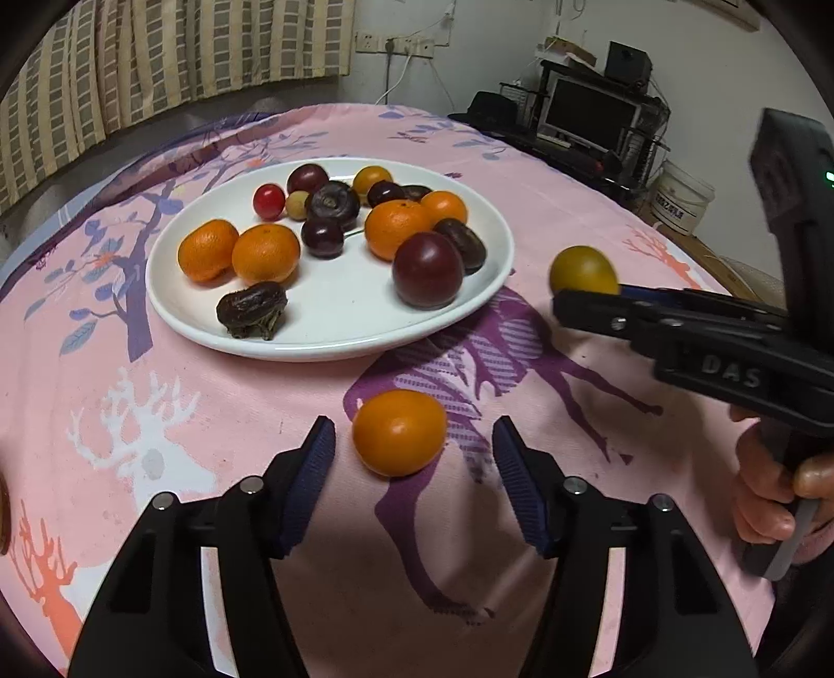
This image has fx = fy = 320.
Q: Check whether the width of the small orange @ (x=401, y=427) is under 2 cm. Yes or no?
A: No
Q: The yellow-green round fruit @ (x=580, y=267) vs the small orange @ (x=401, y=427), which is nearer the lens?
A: The small orange
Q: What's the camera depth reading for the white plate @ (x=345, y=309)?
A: 17.7 cm
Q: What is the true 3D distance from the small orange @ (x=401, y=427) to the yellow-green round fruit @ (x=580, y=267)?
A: 10.9 cm
